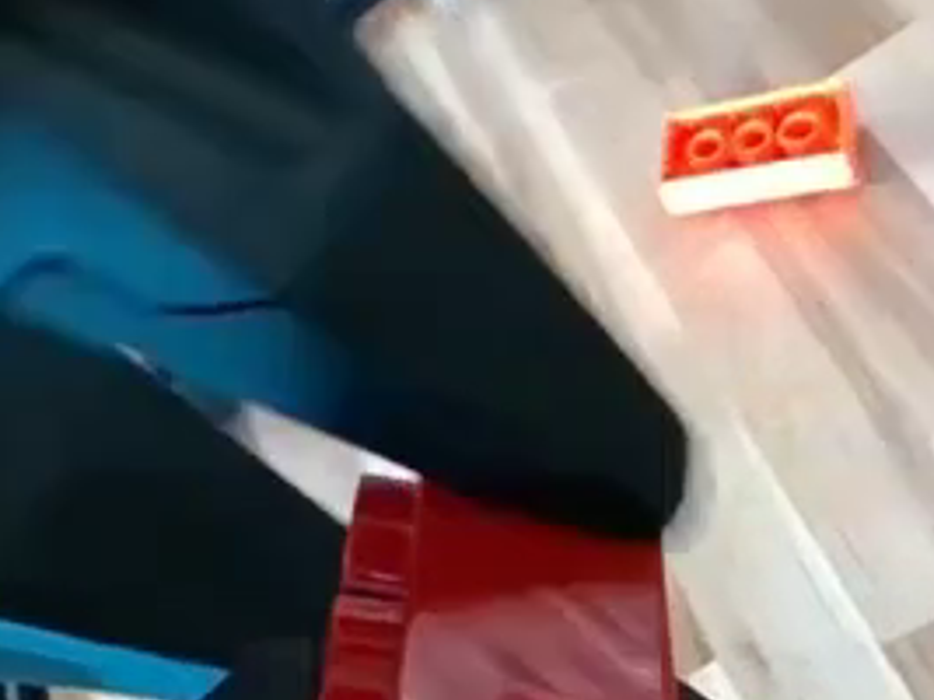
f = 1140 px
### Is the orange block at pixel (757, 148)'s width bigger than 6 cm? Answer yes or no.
no

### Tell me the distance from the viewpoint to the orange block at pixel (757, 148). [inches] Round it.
16

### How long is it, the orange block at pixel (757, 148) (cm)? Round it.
7

